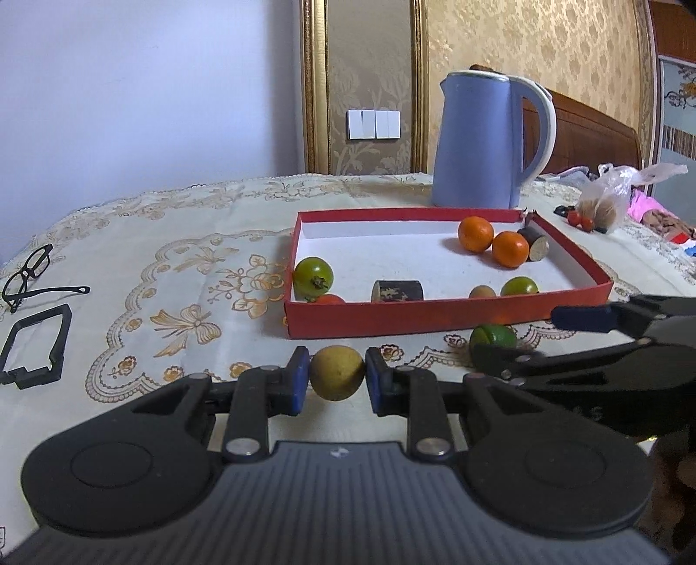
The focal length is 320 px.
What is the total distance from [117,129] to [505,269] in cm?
102.3

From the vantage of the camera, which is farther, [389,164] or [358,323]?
[389,164]

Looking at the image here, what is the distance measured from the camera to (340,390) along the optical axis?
0.436 ft

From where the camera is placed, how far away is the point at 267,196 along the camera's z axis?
1.758ft

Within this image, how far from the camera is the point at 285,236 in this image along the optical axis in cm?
40.5

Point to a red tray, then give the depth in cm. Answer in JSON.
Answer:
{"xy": [448, 314], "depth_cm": 23.1}

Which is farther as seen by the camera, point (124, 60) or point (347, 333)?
point (124, 60)

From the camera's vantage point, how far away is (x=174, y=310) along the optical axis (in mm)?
266

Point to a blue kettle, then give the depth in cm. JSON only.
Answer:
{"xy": [483, 139], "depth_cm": 41.0}

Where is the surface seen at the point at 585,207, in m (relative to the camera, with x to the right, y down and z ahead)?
(0.449, -0.123, 0.457)

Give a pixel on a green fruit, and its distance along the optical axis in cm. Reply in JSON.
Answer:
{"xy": [492, 337], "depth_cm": 19.6}

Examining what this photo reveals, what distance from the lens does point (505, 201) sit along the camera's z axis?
0.449 m

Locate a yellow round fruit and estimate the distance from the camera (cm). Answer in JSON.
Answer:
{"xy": [337, 372], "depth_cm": 13.2}

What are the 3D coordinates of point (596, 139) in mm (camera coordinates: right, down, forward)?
(1370, -720, 1203)

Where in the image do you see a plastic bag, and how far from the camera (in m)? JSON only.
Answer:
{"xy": [609, 200], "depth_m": 0.393}

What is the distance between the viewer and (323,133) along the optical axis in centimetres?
85.6

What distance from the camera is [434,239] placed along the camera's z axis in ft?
1.249

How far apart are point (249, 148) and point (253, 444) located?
0.971 meters

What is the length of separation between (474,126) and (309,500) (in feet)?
1.600

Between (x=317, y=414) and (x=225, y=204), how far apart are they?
0.437 m

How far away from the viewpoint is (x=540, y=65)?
1.029 m

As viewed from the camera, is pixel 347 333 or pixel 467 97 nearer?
pixel 347 333
